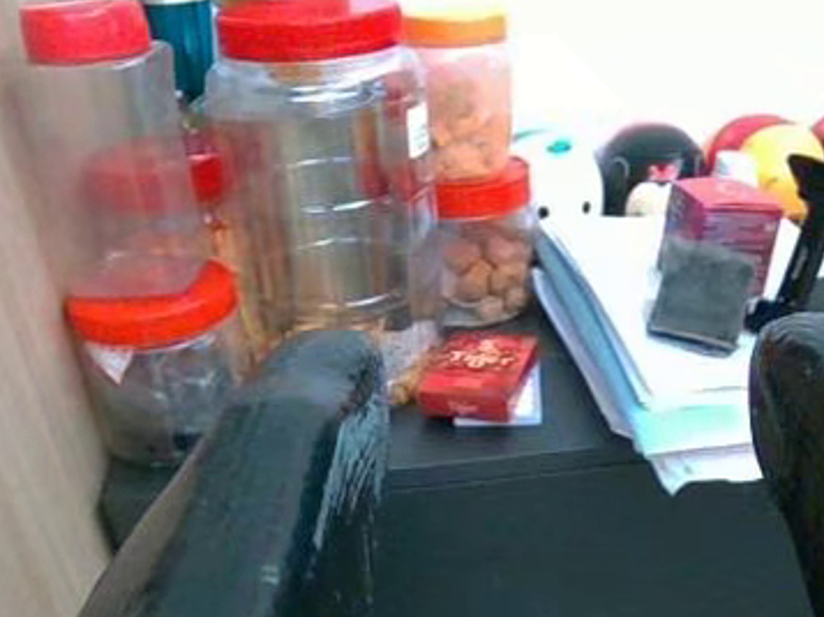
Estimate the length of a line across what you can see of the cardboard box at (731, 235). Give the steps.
True size ~ 7.6 cm
Edges: (669, 221), (772, 245)
Size in pixels = sqrt((772 - 669)**2 + (245 - 221)**2) = 106 px
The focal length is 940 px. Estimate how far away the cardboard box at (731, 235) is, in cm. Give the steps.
Depth = focal length * true size / size in pixels = 940 * 7.6 / 106 = 67.4 cm
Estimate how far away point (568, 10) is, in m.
0.865
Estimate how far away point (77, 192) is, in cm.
54.0
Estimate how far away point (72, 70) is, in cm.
50.8
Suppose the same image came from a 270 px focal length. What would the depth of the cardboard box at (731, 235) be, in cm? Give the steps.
Depth = focal length * true size / size in pixels = 270 * 7.6 / 106 = 19.4 cm
